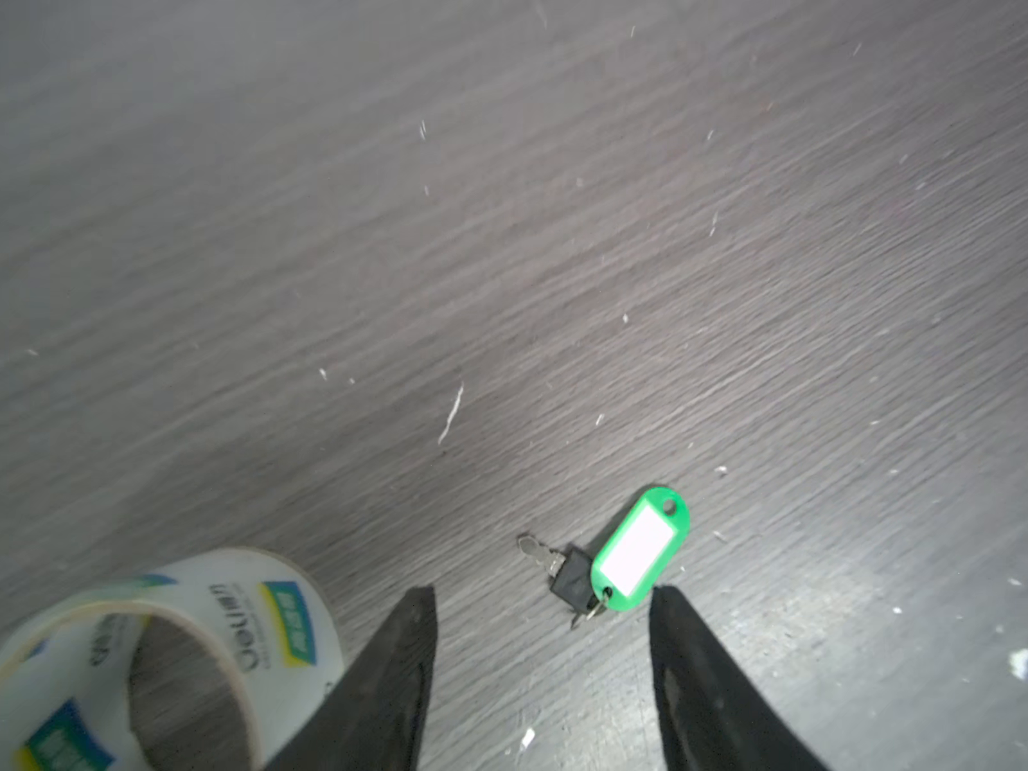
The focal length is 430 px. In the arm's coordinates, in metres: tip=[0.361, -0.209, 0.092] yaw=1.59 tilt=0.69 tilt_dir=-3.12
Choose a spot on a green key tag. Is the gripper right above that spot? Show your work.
Green key tag: pixel (628, 566)
Where the gripper would land: (532, 554)
Error right in the picture ≈ 0.037 m
Error up in the picture ≈ -0.004 m
Picture right, in the arm's axes = (cos(yaw), sin(yaw)) = (cos(1.59), sin(1.59)) = (-0.019, 1.000)
Picture up, in the arm's axes = (-sin(yaw), cos(yaw)) = (-1.000, -0.019)
Move = error right * picture right + error up * picture up = 0.037 * (-0.019, 1.000) + (-0.004) * (-1.000, -0.019) = (0.003, 0.037) m
New position = tip + move = (0.361, -0.209) + (0.003, 0.037) = (0.364, -0.172) m
Length of the move = sqrt(0.003^2 + 0.037^2) = 0.037 m
Lined up (within 0.02 m)? 0.037 >= 0.02, so no
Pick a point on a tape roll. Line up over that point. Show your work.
Tape roll: pixel (45, 708)
Where the gripper would land: (532, 554)
Error right in the picture ≈ -0.150 m
Error up in the picture ≈ -0.036 m
Picture right, in the arm's axes = (cos(yaw), sin(yaw)) = (cos(1.59), sin(1.59)) = (-0.019, 1.000)
Picture up, in the arm's axes = (-sin(yaw), cos(yaw)) = (-1.000, -0.019)
Move = error right * picture right + error up * picture up = -0.150 * (-0.019, 1.000) + (-0.036) * (-1.000, -0.019) = (0.039, -0.149) m
New position = tip + move = (0.361, -0.209) + (0.039, -0.149) = (0.400, -0.358) m
Length of the move = sqrt(0.039^2 + (-0.149)^2) = 0.154 m
Lined up to begin with (within 0.02 m)? 0.154 >= 0.02, so no
